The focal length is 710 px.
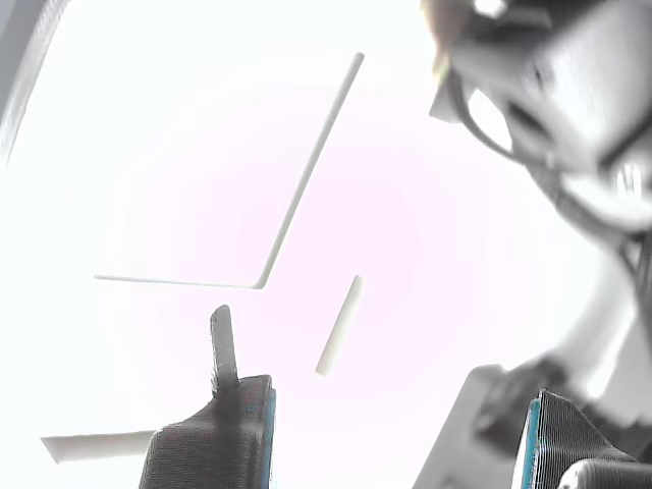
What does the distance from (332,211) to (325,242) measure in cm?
1.3

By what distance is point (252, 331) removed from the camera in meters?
0.268

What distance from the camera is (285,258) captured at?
26.5 cm

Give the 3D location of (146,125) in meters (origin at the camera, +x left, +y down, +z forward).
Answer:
(0.058, -0.041, 0.203)

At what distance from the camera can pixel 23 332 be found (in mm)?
198

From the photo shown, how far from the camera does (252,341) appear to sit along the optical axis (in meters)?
0.270

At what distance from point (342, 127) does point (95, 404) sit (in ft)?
0.445

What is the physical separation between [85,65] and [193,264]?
8.4cm

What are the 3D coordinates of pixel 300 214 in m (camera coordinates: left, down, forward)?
(0.014, -0.017, 0.261)

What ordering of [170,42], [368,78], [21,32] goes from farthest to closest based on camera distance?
[368,78], [170,42], [21,32]

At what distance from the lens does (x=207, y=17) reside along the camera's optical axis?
201 mm

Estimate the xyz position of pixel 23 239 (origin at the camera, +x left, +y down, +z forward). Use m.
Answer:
(0.094, -0.006, 0.189)

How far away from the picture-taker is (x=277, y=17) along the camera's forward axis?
21.8cm

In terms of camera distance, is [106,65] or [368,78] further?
[368,78]

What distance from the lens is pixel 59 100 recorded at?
180mm

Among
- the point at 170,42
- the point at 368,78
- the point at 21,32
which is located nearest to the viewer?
the point at 21,32

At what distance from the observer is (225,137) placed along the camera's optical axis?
0.225 m

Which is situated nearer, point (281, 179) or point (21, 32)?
point (21, 32)

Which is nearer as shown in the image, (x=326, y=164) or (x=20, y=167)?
(x=20, y=167)

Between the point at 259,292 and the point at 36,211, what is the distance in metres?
0.098

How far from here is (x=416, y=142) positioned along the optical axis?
0.941ft

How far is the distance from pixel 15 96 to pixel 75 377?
100mm

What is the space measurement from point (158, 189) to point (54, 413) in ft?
0.280
